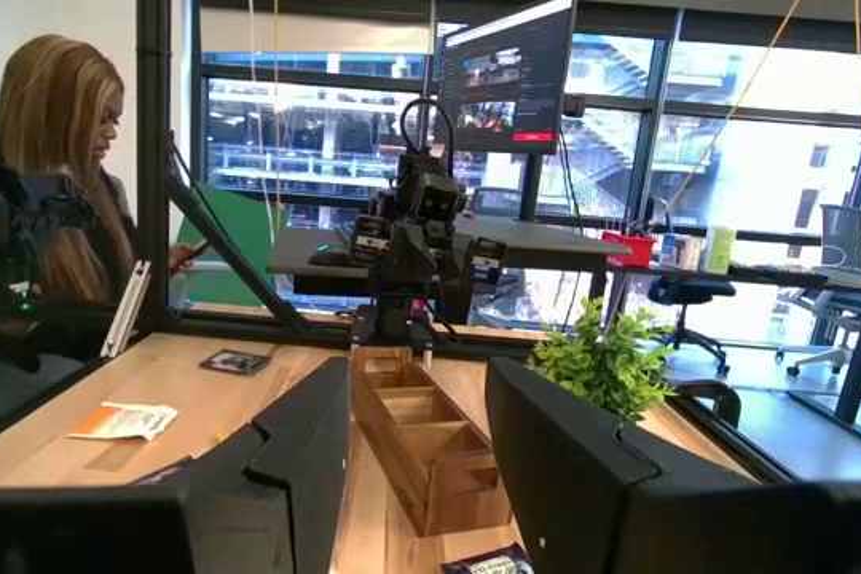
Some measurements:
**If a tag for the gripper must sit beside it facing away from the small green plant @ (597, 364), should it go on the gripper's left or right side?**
left

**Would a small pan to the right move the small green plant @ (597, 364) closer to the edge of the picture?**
no

